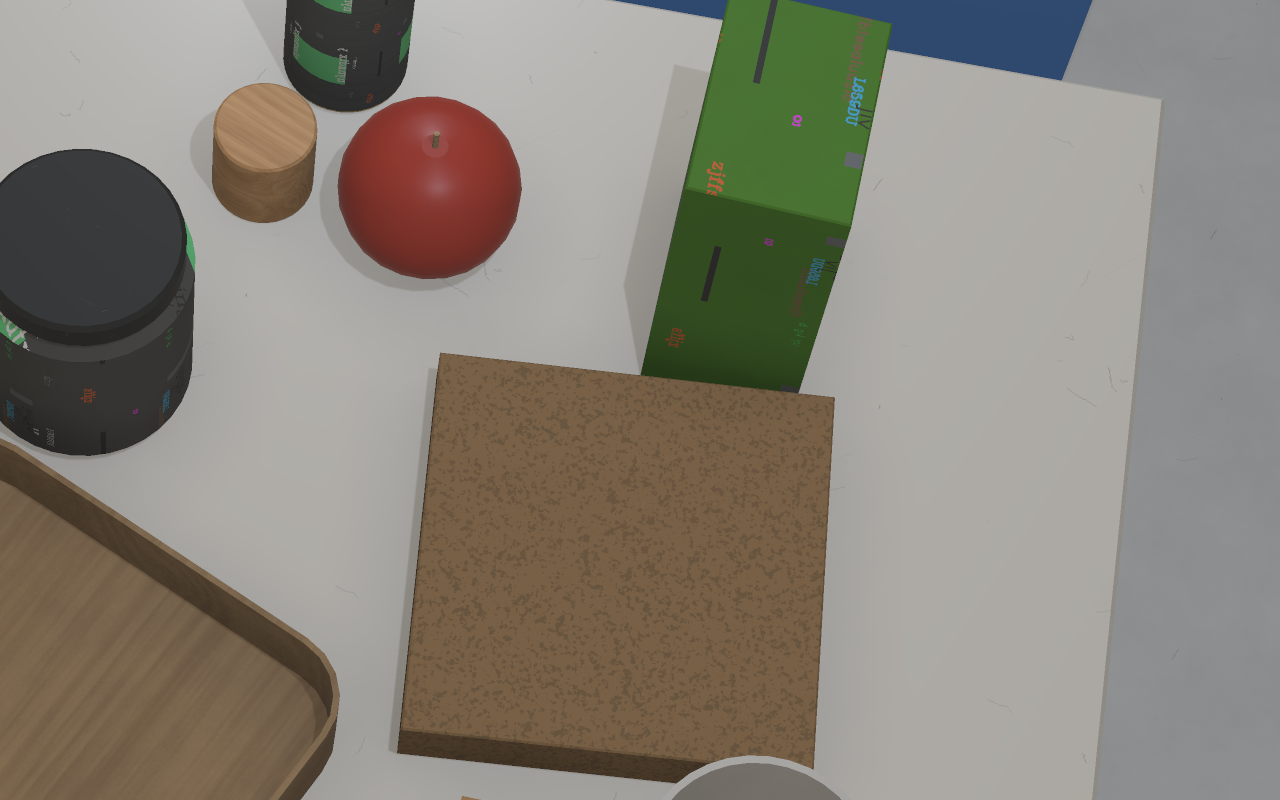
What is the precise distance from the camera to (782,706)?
5.522 feet

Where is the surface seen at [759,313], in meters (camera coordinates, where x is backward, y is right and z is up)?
(-1.703, 0.048, 0.035)

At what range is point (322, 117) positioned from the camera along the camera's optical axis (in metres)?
1.810

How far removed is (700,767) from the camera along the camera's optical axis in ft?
5.494

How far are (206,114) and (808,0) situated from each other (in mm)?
578

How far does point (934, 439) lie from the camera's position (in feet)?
5.817

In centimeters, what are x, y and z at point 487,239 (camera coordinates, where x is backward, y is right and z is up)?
(-174.2, -6.2, 6.6)

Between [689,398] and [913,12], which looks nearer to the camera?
[689,398]

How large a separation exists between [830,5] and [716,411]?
61.1 centimetres

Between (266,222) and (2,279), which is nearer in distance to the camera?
(2,279)

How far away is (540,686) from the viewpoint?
1.676 meters

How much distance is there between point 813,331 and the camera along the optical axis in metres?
1.707

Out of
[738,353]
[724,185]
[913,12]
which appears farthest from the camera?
[913,12]

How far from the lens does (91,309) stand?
1.634m

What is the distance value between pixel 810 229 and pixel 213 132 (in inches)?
10.80

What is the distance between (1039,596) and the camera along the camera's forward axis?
5.729 ft

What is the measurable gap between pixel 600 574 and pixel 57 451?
0.226 meters
